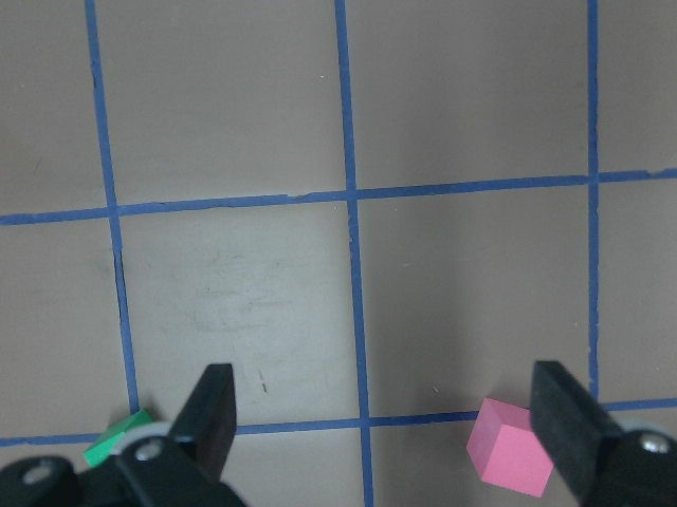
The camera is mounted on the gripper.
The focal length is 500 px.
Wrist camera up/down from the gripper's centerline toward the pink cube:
Down.
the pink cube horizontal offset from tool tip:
Right 13.2cm.
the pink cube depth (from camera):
45.4cm.
